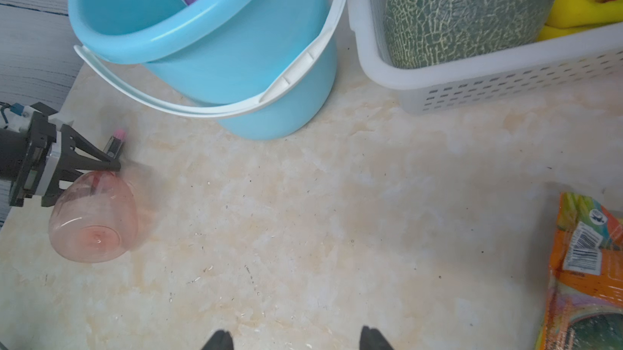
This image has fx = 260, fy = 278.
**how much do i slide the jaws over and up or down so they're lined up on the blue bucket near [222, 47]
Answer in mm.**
left by 50; up by 89

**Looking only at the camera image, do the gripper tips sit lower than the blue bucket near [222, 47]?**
yes

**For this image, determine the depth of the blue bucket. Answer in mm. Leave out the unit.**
166

